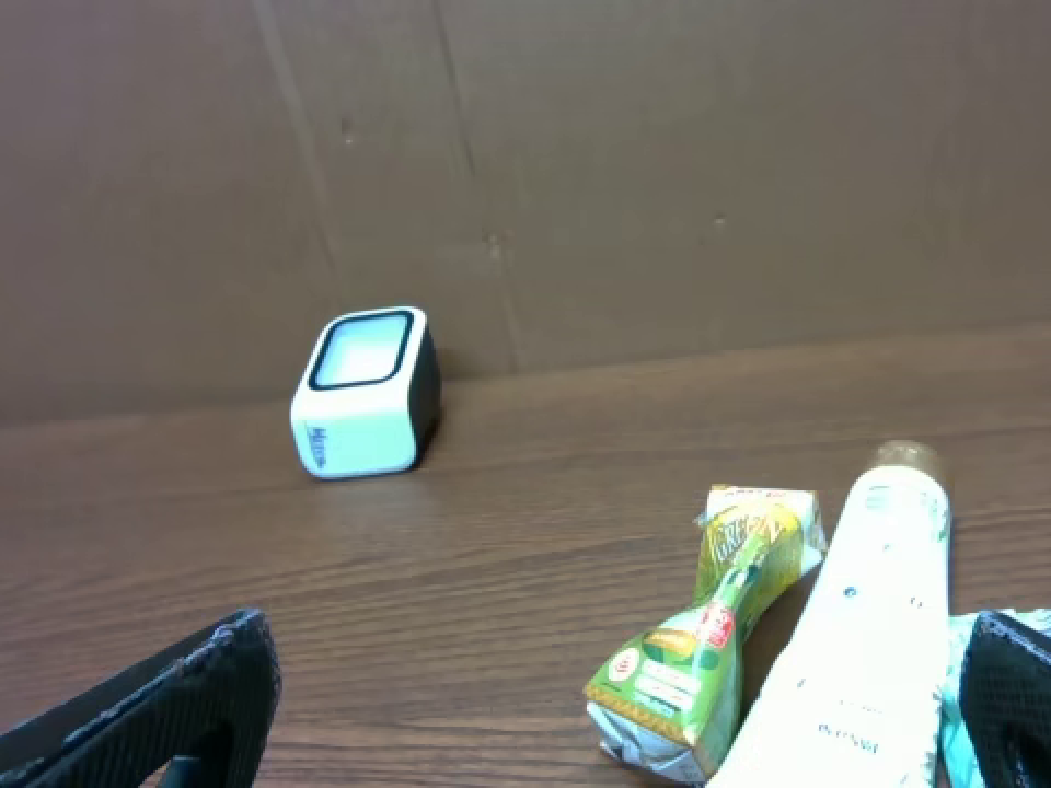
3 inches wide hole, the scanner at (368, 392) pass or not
nope
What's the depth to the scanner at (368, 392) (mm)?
about 507 millimeters
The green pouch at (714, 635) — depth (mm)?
about 265 millimeters
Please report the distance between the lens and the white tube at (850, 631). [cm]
about 28.1 centimeters
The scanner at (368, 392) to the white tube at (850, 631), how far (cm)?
about 36.4 centimeters
